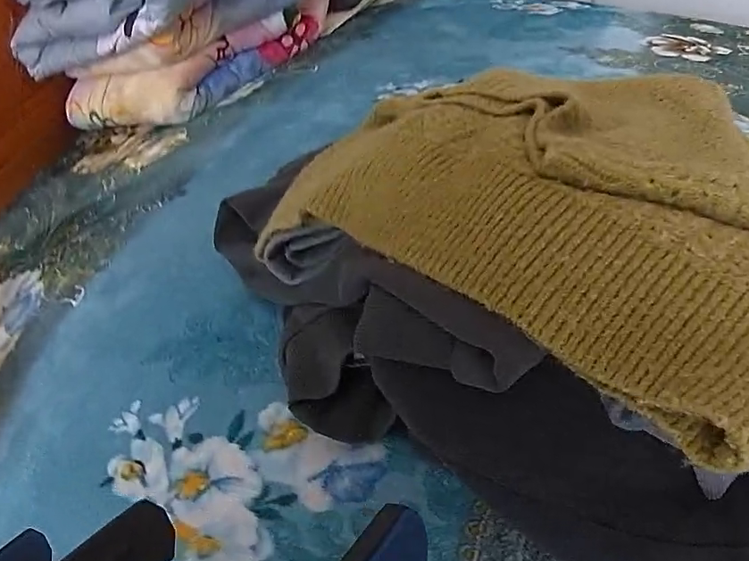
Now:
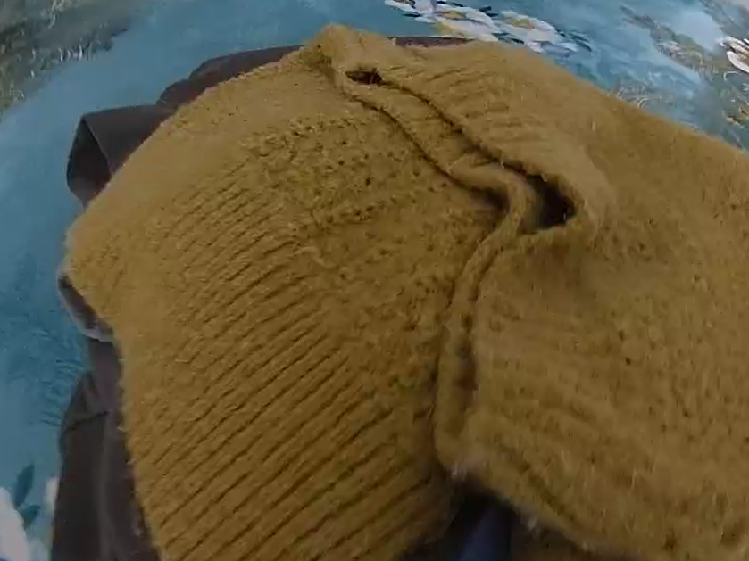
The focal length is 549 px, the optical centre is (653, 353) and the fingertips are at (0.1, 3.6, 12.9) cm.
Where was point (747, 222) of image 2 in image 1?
[671, 103]
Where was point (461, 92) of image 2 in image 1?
[489, 85]
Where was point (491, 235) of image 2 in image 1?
[532, 118]
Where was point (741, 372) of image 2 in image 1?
[680, 146]
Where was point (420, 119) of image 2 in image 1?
[475, 99]
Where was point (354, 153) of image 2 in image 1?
[452, 116]
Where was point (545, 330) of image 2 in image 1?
[572, 136]
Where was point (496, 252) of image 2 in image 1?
[537, 121]
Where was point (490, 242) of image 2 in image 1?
[532, 119]
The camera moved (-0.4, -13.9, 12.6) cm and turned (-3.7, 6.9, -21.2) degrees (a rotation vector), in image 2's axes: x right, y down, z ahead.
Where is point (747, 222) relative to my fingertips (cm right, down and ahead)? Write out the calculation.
Same point in image 1: (671, 103)
Lens distortion: too large to triangulate
Depth by eye ≈ 23.0 cm
Right of the camera ≈ 4.1 cm
Down from the camera ≈ -5.7 cm
Offset = (right, down, depth) - fingertips = (4.1, -5.7, 23.0) - (0.1, 3.6, 12.9) = (4.0, -9.3, 10.1) cm
Is that point where the fingertips would close? no
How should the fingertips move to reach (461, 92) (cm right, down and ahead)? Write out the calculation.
Same point in image 1: (489, 85)
Lens distortion: too large to triangulate
Depth by eye ≈ 17.5 cm
Right of the camera ≈ -7.0 cm
Down from the camera ≈ -9.5 cm
Offset = (right, down, depth) - fingertips = (-7.0, -9.5, 17.5) - (0.1, 3.6, 12.9) = (-7.1, -13.1, 4.6) cm
Is that point where the fingertips would close? no
